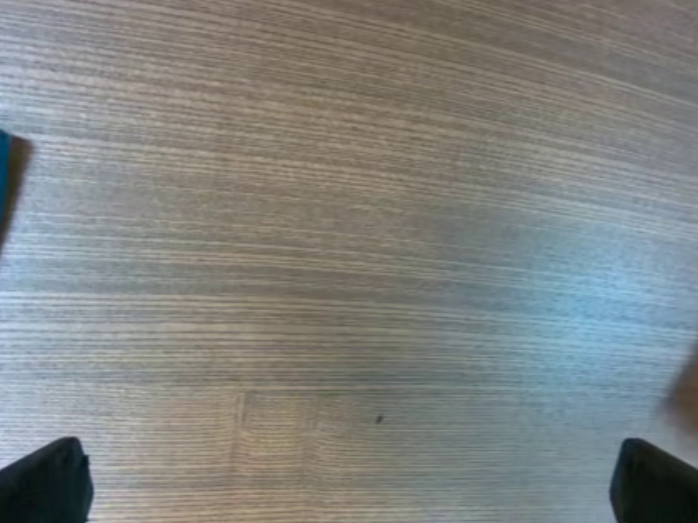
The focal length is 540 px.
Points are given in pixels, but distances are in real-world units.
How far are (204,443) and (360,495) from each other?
87 millimetres

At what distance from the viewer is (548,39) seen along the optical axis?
11.15 inches

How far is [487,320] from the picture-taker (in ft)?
0.955

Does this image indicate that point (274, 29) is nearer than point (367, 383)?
Yes

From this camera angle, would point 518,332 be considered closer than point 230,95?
No

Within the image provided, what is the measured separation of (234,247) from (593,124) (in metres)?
0.204

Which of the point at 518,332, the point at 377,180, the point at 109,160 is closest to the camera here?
the point at 109,160

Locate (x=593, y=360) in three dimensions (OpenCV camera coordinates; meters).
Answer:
(0.143, 0.058, 0.311)

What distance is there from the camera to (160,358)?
0.251 metres

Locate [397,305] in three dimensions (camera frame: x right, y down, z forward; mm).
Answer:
(25, 23, 277)

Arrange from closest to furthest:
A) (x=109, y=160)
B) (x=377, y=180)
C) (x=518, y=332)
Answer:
(x=109, y=160) < (x=377, y=180) < (x=518, y=332)

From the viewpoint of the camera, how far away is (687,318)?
0.326 meters

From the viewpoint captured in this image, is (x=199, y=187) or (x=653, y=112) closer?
(x=199, y=187)

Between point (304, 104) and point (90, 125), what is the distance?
9.4 cm

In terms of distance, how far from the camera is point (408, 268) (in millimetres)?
277

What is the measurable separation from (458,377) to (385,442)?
0.052 metres

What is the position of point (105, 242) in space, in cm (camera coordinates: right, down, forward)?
(-10.7, -0.8, 24.0)

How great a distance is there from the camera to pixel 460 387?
11.46 inches

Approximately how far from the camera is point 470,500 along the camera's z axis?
0.984ft

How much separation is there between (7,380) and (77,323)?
38mm

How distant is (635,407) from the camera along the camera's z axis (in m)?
0.323

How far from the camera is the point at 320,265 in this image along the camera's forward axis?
0.265 metres

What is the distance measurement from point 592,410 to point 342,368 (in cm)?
15.7
